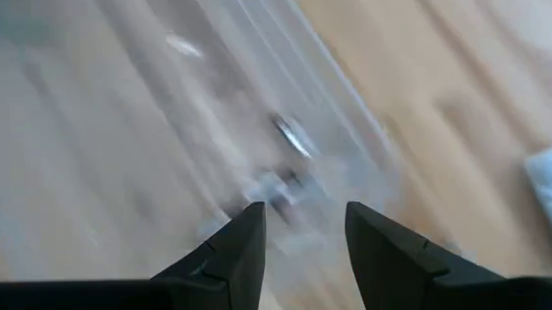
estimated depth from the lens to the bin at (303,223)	29.3 centimeters.
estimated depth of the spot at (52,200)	31.1 centimeters.
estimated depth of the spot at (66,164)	31.2 centimeters.
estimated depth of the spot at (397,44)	29.9 centimeters.
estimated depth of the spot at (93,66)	31.9 centimeters.
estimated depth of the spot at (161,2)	31.9 centimeters.
